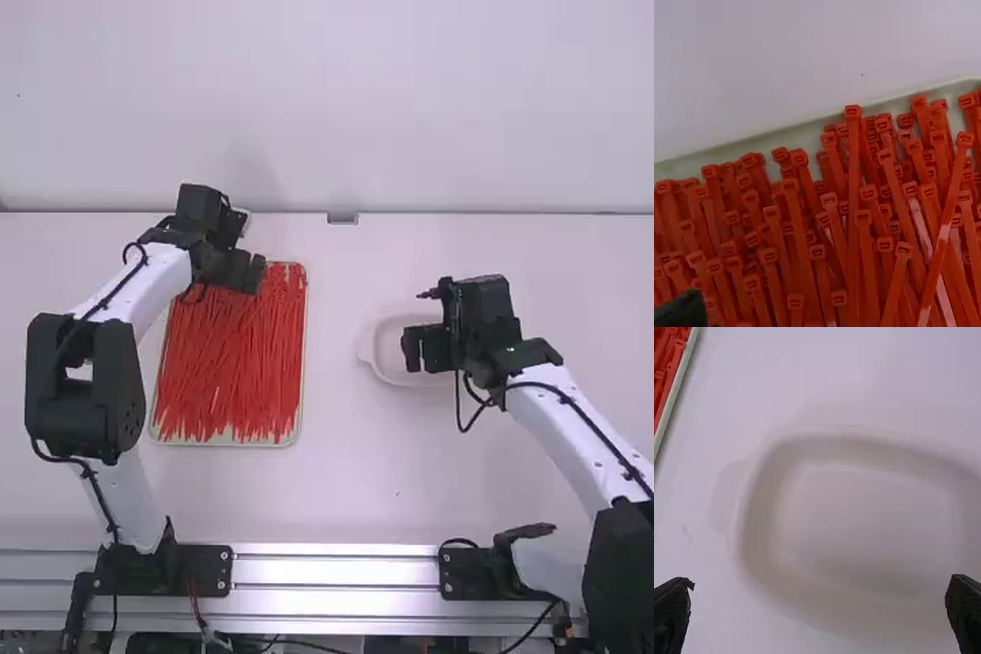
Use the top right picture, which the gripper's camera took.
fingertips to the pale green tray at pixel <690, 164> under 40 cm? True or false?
true
